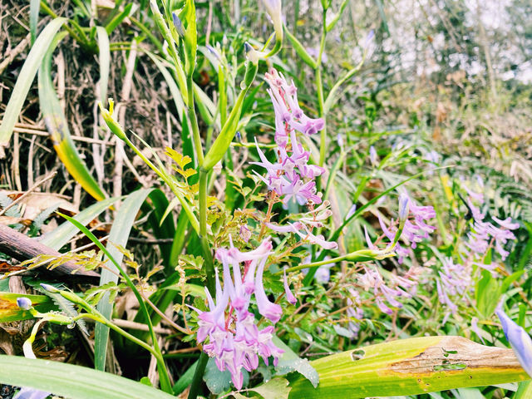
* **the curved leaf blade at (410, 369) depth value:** 252 mm
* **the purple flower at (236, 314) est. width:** 40 mm
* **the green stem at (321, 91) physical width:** 4 mm
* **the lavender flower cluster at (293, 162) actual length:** 94 mm
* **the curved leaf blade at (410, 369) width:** 29 mm
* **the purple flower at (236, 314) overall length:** 61 mm
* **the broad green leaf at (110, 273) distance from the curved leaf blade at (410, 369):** 189 mm
